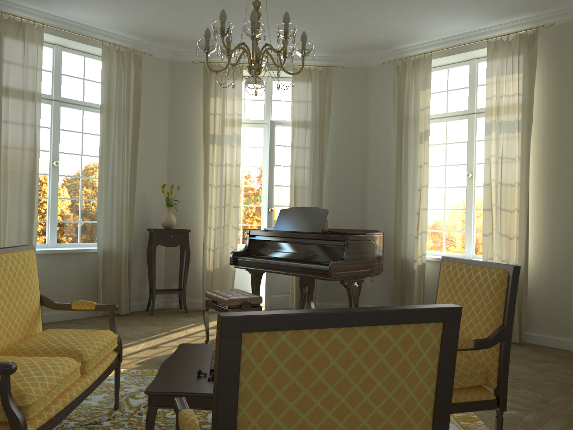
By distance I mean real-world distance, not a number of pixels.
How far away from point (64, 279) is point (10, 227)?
3.04 ft

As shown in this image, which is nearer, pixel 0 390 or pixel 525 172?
pixel 0 390

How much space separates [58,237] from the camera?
6.27 m

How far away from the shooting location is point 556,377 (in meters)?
4.27

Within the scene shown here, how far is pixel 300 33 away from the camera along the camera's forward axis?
20.2ft

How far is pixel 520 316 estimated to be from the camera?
5.44 meters

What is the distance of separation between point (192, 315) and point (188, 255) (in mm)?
791

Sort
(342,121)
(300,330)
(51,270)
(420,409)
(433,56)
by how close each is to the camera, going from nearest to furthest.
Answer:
(300,330) < (420,409) < (51,270) < (433,56) < (342,121)

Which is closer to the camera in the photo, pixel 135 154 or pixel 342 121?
pixel 135 154

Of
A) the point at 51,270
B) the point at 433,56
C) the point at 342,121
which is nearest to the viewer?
the point at 51,270

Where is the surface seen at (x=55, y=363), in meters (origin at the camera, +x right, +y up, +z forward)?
(-1.13, -0.73, 2.44)

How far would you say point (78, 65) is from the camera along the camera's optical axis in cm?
642

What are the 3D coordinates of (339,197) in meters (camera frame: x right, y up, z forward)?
(0.76, 0.24, 7.08)

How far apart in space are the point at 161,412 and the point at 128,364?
3.93ft

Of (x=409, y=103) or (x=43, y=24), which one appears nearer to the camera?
(x=43, y=24)

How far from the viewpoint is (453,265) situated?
10.2ft

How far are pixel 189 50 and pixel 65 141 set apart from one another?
208 centimetres

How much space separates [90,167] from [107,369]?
4.20 metres

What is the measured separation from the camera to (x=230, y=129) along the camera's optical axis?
22.6 feet

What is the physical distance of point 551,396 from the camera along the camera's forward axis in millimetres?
3808

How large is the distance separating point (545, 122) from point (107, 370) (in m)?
5.02

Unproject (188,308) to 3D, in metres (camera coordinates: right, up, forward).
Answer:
(-1.38, -1.32, 6.97)

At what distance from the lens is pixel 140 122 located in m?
6.73
